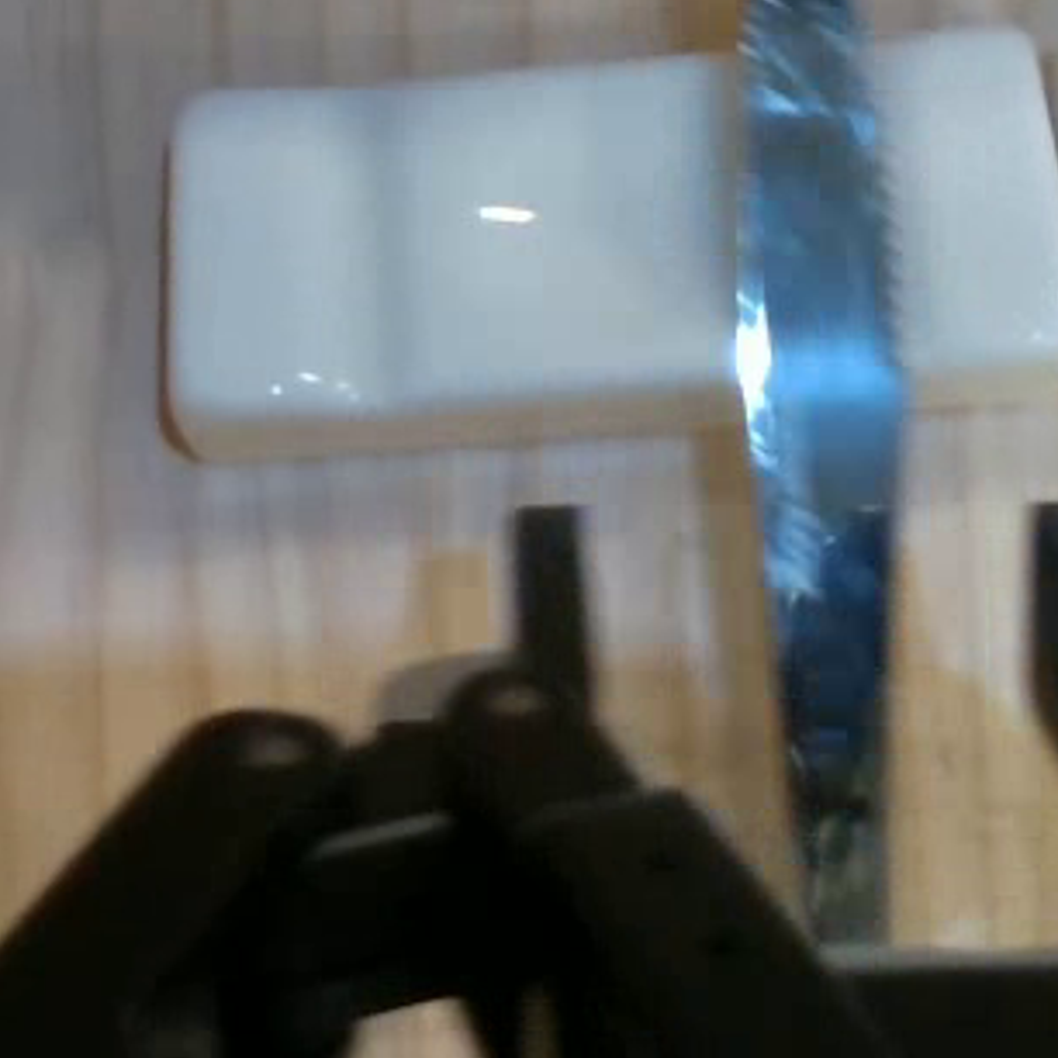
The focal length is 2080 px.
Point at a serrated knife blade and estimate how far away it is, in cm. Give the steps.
Pixel: (814, 326)
Edges: (738, 349), (900, 349)
Size in pixels = 900 − 738 = 162 px
Actual size ≈ 1.8 cm
Depth = focal length × actual size ÷ size in pixels = 2080 × 1.8 ÷ 162 = 23.1 cm
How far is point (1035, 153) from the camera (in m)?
0.241
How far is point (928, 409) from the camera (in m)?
0.248
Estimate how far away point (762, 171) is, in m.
0.241
